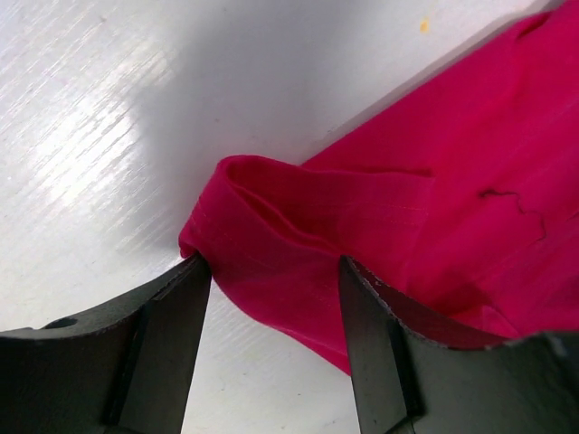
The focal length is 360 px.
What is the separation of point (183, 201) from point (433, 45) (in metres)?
0.12

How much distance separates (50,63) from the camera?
116 mm

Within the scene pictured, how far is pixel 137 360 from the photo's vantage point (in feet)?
0.25

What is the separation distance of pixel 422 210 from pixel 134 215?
0.12 meters

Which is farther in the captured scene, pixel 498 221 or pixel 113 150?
pixel 498 221

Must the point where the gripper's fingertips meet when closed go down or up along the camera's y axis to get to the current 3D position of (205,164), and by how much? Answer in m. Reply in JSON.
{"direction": "up", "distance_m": 0.040}

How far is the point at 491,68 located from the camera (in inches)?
5.50

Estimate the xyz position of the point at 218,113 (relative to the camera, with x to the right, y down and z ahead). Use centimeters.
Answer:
(-2.6, -4.0, 13.3)

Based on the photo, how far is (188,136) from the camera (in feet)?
0.44

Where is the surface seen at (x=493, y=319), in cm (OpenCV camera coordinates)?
(11.6, 5.7, 19.8)

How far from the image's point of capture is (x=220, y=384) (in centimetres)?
19.4

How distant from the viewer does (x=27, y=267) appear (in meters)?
0.14

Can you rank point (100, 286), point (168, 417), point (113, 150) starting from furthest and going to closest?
point (100, 286) > point (113, 150) > point (168, 417)

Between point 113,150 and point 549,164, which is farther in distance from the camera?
point 549,164

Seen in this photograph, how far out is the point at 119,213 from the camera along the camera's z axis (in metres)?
0.14

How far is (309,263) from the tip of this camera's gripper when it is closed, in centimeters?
1.5

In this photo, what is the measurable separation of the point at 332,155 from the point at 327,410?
16.6cm

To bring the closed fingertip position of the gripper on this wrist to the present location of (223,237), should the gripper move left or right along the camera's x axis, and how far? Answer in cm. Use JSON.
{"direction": "left", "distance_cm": 2.0}

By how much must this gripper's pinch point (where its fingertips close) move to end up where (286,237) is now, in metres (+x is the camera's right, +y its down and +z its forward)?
(0.005, -0.010, -0.005)

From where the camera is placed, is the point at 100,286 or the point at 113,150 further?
the point at 100,286

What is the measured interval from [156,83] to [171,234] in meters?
0.06

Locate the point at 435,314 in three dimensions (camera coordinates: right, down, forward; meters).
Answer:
(0.036, 0.023, 0.087)

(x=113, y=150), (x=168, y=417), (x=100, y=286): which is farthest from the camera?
(x=100, y=286)

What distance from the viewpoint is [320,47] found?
13.1 cm

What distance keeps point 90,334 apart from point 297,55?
0.368 feet

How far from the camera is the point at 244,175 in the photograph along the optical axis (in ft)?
0.45

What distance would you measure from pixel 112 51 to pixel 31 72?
27 millimetres
